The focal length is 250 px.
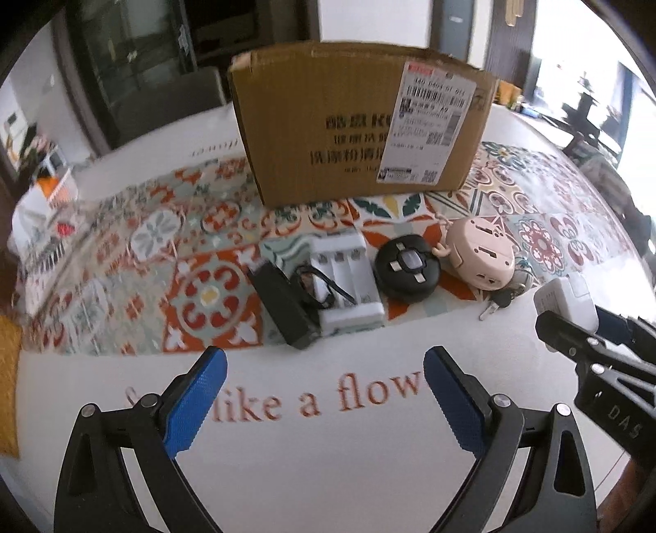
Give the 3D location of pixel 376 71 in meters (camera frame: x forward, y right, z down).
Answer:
(0.137, 0.038, -0.154)

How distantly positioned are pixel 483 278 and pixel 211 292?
0.746ft

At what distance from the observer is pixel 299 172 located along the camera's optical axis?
216 millimetres

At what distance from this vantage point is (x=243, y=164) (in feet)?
1.018

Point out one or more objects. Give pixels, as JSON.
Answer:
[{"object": "charger", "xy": [568, 301]}]

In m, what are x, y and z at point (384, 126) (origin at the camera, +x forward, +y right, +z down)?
(0.181, 0.050, -0.129)

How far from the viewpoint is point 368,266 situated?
0.202 metres

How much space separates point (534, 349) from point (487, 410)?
0.554 ft

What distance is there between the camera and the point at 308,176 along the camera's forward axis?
22.1cm

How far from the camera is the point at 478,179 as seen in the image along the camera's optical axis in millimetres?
279

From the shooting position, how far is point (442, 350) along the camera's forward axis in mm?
100

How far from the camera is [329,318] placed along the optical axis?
0.172 metres

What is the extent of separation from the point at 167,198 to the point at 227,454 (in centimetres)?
31.7

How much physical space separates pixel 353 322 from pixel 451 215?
0.166 meters

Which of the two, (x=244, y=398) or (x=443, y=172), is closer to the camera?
(x=244, y=398)

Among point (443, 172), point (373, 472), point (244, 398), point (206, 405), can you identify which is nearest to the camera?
point (206, 405)

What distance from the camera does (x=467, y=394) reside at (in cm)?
7.1

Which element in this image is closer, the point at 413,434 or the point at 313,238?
the point at 413,434
